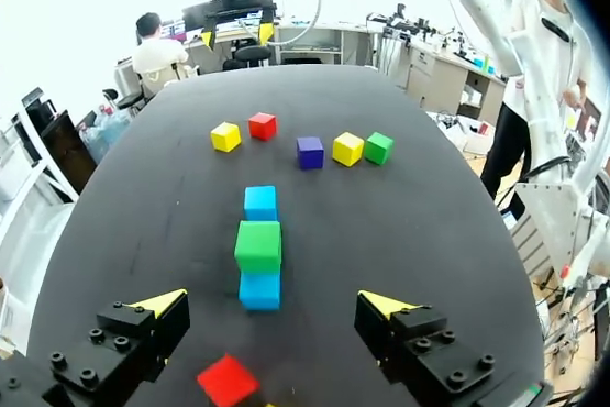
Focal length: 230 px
[request] So if the end yellow cube at pixel 228,133 were to go to where the green cube at pixel 258,242 is, what's that move in the camera's left/right, up/down and forward/back?
[reply] 0.053 meters right, 0.132 meters down, 0.150 meters back
[request] Along the camera's depth axis, is the red cube at pixel 224,381 closer or farther than the end yellow cube at pixel 228,133?
[reply] closer
[request] Is the green cube at pixel 258,242 less broad than 0.01 meters? (Y/N)
[reply] N
[request] To bring the end yellow cube at pixel 228,133 over to the red cube at pixel 224,381, does the robot need to move it down or up in the image?
[reply] down
